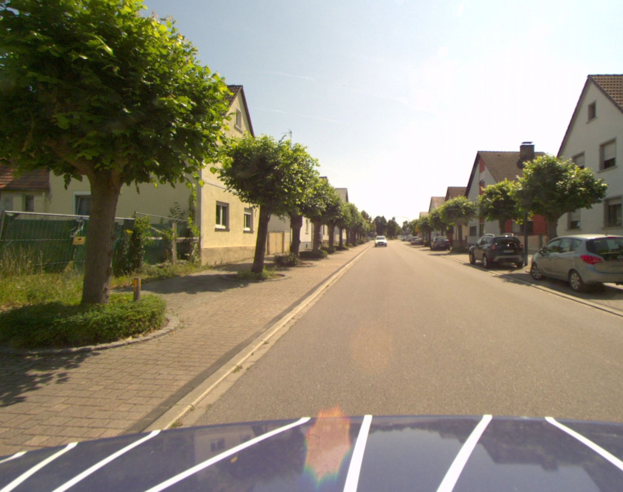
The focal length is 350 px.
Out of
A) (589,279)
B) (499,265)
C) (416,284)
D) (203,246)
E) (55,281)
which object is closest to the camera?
(589,279)

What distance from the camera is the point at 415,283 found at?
38.2ft

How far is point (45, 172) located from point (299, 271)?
37.6ft

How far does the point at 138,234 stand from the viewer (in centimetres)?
1198

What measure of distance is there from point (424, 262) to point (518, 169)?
1807 centimetres

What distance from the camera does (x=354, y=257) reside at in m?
26.9

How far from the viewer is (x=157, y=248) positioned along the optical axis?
13455mm

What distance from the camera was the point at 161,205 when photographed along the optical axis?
17017 mm

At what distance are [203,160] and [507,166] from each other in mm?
33435

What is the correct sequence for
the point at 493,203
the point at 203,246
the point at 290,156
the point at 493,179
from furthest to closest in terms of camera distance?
1. the point at 493,179
2. the point at 493,203
3. the point at 203,246
4. the point at 290,156

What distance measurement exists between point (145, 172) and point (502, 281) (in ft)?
39.1

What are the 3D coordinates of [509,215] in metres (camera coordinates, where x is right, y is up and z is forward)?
(11.62, 1.78, 18.93)

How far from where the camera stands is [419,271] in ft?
51.6

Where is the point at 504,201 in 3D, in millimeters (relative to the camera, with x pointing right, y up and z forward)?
(11176, 2542, 18733)

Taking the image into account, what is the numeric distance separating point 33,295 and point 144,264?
431 centimetres

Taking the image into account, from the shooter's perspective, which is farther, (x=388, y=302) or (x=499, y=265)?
(x=499, y=265)

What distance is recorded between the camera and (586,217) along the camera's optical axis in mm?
16053

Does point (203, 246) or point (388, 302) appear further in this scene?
point (203, 246)

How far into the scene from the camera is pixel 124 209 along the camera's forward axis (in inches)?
647

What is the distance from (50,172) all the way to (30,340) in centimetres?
222

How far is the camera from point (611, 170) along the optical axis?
45.6ft

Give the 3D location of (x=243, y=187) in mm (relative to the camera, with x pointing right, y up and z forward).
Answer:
(-2093, 1919, 12146)

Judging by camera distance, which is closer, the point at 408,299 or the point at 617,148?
the point at 408,299
